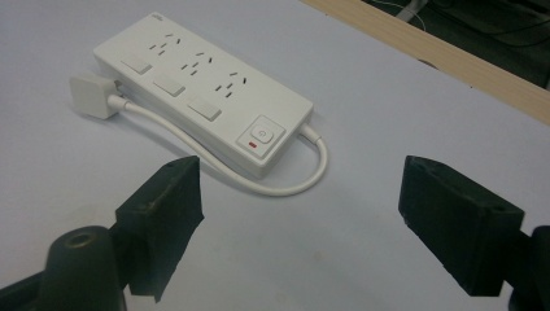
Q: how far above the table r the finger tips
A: The drop is 13.0 centimetres.
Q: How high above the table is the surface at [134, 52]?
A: Its height is 2.4 centimetres.
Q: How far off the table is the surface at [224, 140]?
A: It's 2.5 centimetres up.
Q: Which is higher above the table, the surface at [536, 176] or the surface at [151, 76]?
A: The surface at [151, 76] is higher.
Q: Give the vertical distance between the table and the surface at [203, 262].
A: Its height is 0.0 centimetres.
